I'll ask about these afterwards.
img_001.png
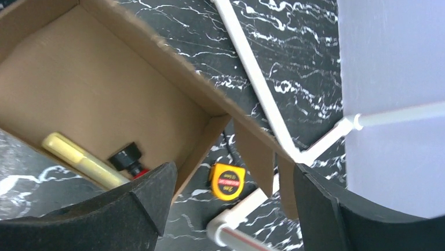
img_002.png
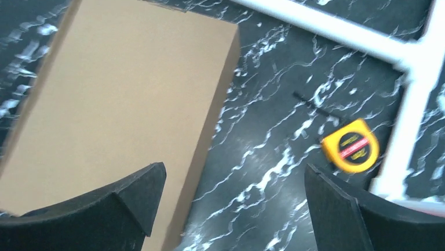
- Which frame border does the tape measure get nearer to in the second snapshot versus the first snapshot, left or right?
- Right.
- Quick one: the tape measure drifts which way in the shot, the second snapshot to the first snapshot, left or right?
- Left.
